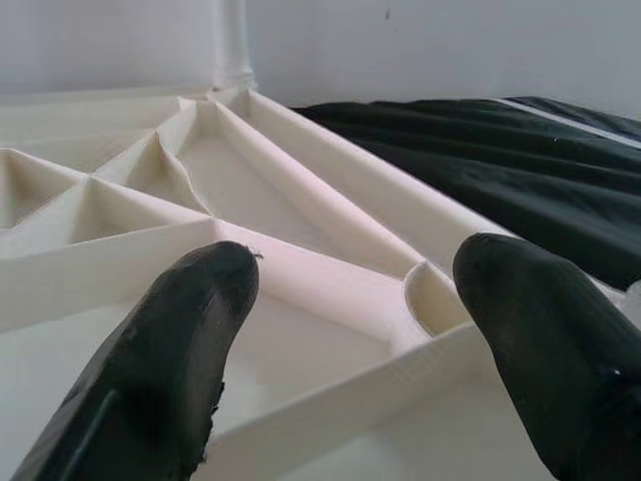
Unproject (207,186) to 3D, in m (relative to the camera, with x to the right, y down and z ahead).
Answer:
(-0.085, -0.039, 0.300)

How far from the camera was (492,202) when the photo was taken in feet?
1.05

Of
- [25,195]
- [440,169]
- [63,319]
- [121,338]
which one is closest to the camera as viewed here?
[121,338]

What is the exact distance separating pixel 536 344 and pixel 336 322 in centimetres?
12.2

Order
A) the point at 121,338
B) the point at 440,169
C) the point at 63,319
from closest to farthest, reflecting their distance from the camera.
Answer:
the point at 121,338
the point at 63,319
the point at 440,169

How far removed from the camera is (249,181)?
31.1 cm

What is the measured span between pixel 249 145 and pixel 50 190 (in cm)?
15.0

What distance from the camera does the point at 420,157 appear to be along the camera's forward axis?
394mm

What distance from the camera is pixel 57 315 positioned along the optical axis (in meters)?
0.19

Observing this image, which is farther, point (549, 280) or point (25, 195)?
point (25, 195)

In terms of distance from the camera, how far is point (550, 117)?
0.68 meters

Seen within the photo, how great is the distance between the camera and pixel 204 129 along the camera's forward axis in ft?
1.31

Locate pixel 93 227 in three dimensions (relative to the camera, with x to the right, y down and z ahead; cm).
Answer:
(-13.1, -0.7, 23.2)

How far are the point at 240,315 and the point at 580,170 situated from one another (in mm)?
462

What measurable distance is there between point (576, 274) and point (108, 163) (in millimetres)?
277

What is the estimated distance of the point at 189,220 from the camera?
22.4cm

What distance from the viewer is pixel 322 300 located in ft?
0.62

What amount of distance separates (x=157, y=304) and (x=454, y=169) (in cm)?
34.6

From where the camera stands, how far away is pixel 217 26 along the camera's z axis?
449 mm

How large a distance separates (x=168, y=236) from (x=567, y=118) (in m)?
0.72

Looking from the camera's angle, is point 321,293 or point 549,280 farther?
point 321,293

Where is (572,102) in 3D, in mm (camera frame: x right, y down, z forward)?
(480, -267, 790)

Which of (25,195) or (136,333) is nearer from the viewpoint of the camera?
(136,333)
